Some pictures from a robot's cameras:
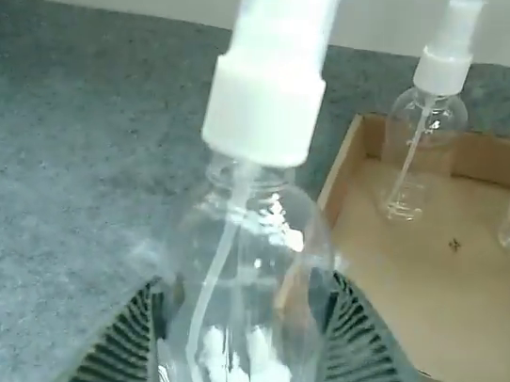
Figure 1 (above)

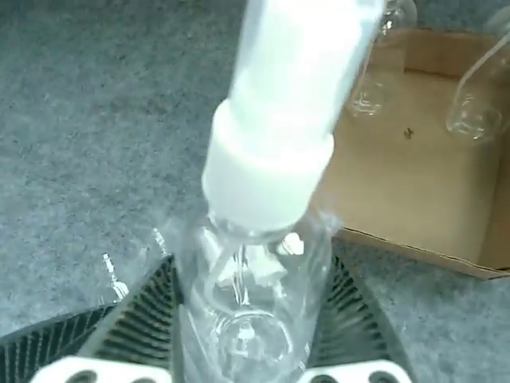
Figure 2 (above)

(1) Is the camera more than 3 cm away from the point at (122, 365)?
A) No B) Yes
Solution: B
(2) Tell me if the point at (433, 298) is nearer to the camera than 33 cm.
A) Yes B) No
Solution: A
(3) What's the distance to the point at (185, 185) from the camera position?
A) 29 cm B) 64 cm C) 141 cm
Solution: A
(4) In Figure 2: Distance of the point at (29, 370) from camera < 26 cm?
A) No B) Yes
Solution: B
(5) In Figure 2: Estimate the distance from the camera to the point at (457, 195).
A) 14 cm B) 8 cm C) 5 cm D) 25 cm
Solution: D
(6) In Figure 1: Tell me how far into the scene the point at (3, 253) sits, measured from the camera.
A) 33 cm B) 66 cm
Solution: A
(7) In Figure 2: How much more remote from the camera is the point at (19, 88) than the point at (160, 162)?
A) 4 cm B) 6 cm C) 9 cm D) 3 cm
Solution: B
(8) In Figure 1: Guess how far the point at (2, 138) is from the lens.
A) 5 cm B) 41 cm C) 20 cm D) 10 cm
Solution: B
